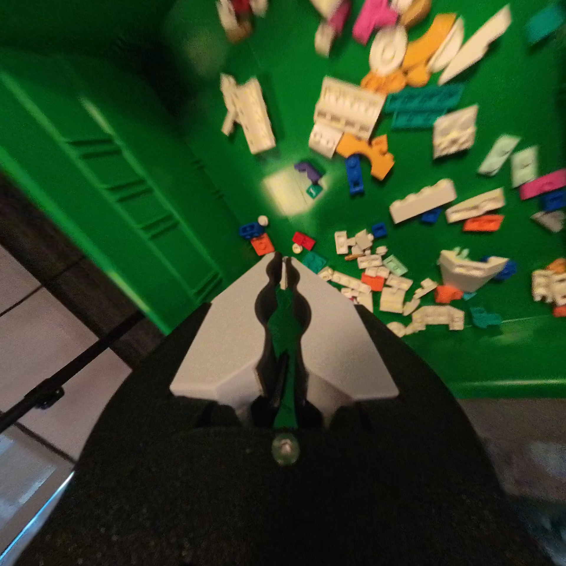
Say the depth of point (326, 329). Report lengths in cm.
8.4 cm
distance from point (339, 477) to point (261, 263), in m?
0.093 m
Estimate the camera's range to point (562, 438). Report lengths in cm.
21.7 cm
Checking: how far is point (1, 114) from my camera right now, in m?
0.097 m
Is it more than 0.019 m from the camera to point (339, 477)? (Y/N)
Y
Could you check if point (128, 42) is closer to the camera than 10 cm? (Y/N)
N
